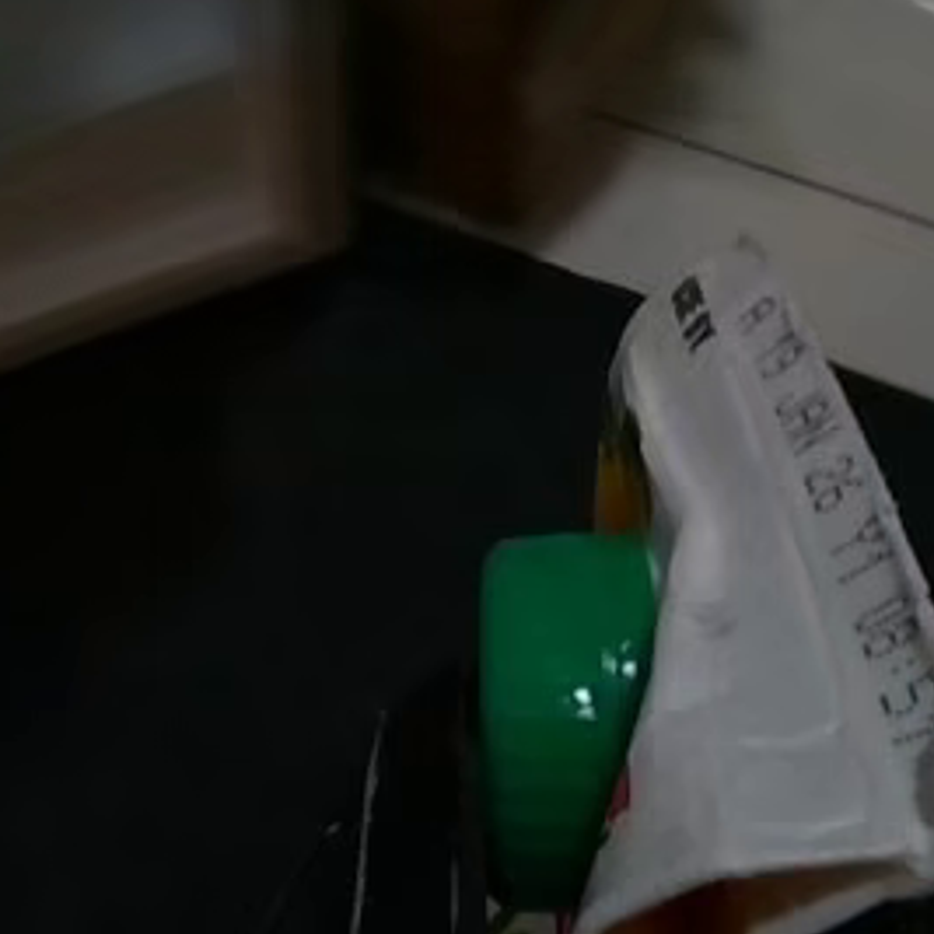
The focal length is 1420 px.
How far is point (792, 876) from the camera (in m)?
0.069
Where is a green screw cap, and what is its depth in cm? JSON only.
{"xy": [564, 694], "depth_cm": 8.9}
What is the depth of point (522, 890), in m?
0.089
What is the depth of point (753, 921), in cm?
6.9
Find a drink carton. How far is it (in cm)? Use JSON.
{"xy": [774, 711], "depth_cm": 7.4}
